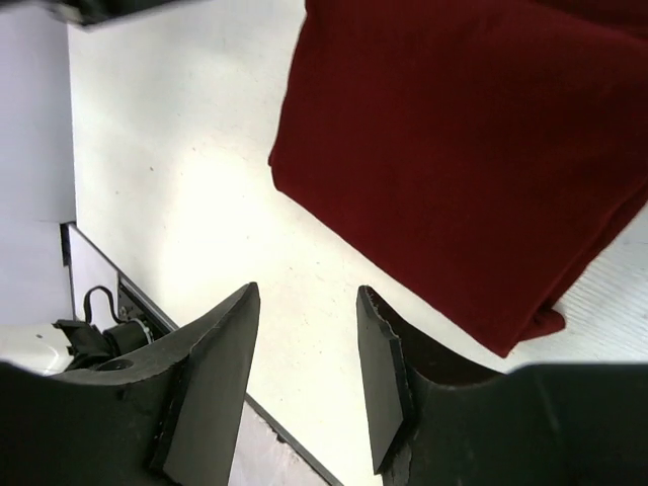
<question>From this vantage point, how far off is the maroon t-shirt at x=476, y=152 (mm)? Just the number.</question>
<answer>235</answer>
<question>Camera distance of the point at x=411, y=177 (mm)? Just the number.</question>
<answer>268</answer>
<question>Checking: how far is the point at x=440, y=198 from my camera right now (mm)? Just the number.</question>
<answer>257</answer>
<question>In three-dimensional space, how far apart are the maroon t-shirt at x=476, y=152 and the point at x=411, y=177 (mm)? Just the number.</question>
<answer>47</answer>
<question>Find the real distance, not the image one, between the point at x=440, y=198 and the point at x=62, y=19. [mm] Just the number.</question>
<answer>258</answer>
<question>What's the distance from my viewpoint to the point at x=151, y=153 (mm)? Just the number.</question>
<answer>522</answer>
